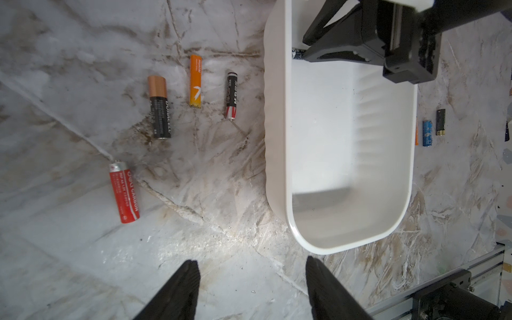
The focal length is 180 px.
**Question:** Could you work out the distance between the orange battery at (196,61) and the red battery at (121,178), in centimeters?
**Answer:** 11.4

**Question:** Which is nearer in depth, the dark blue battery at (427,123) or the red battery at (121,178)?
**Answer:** red battery

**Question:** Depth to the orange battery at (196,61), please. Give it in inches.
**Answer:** 6.4

